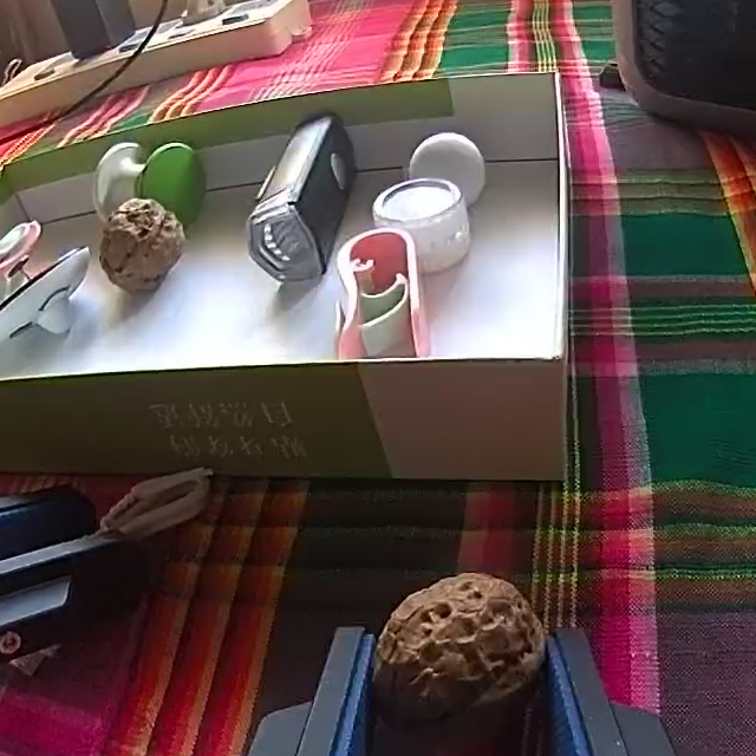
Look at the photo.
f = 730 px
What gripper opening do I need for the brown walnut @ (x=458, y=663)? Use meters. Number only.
0.028
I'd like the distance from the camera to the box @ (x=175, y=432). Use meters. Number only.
0.155
